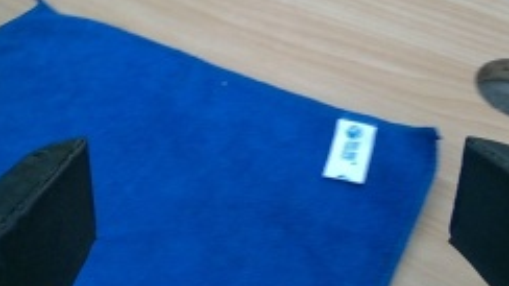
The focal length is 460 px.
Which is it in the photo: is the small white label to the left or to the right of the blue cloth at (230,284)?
right

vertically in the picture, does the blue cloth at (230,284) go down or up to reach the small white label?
up

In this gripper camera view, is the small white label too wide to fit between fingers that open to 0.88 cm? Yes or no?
yes

